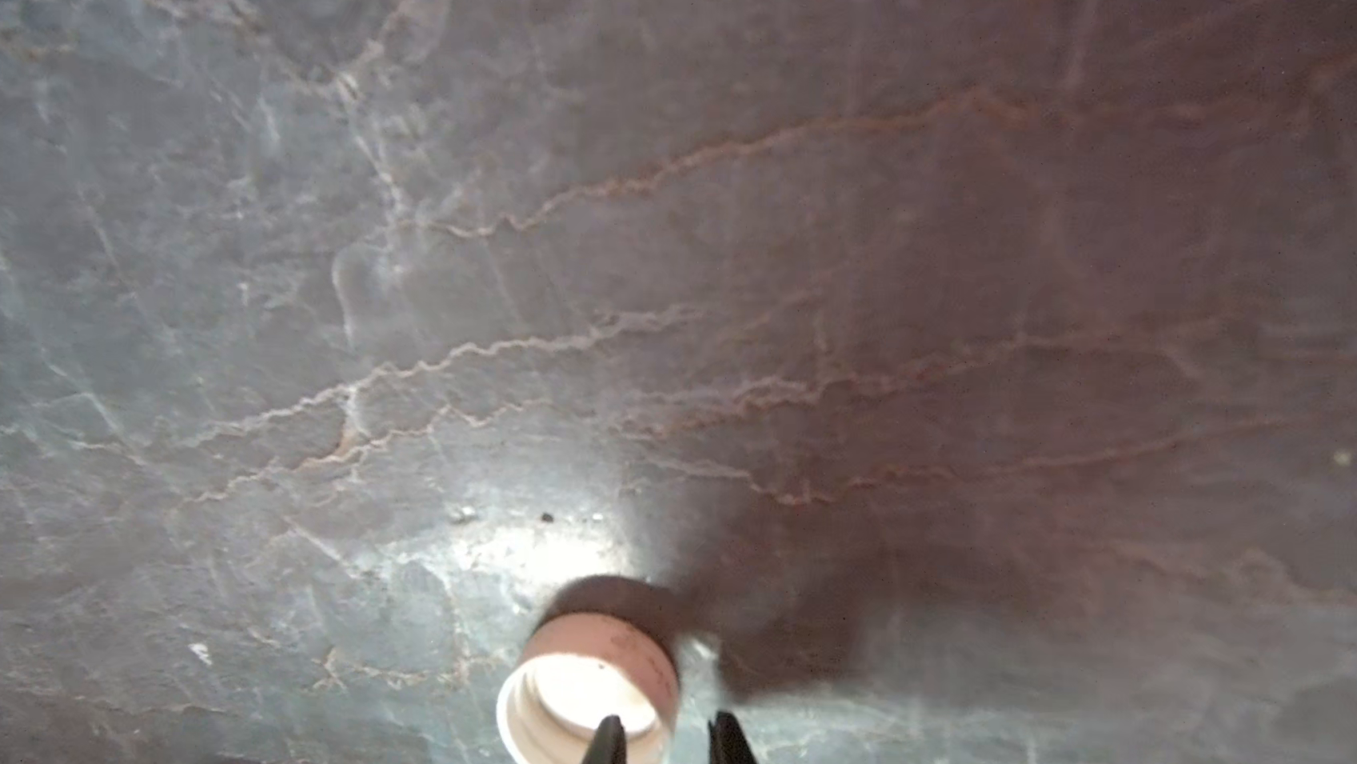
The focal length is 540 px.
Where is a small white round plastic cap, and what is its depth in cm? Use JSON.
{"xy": [591, 671], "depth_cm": 10.4}
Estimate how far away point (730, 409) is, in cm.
8.4
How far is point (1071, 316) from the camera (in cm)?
7.2
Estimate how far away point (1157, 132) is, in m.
0.064
